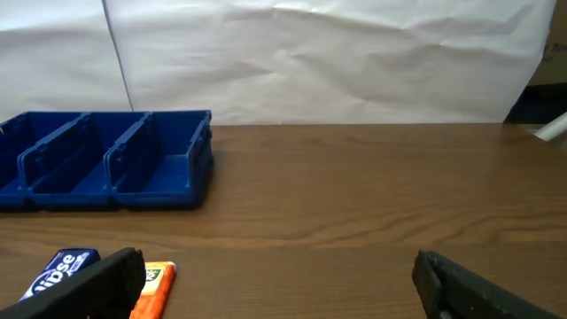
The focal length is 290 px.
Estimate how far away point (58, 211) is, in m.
0.377
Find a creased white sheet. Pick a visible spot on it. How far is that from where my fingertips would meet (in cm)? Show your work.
Where the fingertips would meet: at (282, 251), depth ≈ 9.9 cm
Creased white sheet: at (276, 61), depth ≈ 53.1 cm
Forward = object depth - fingertip depth = 53.1 - 9.9 = 43.2 cm
Right of the fingertips ≈ -1.0 cm
Down from the fingertips ≈ -21.5 cm
Straight-line distance = sqrt(forward^2 + right^2 + down^2) = sqrt(43.2^2 + (-1.0)^2 + (-21.5)^2) = 48.3 cm
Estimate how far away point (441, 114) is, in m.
0.592
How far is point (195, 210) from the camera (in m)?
0.377
